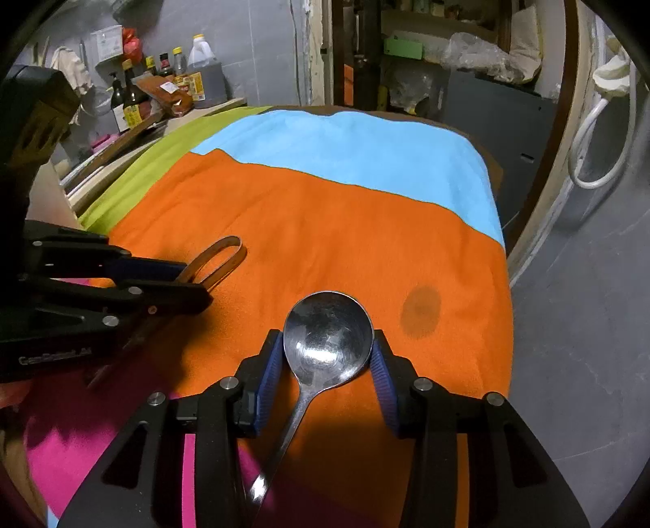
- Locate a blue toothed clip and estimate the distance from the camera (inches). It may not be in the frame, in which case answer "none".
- none
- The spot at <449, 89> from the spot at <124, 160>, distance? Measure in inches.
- about 39.4 in
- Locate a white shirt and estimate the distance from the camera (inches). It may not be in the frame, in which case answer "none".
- none
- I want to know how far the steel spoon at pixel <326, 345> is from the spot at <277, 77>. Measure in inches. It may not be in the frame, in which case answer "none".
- about 28.2 in
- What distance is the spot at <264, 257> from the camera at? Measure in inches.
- about 6.2 in
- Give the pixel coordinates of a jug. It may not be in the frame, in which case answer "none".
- <202, 76>
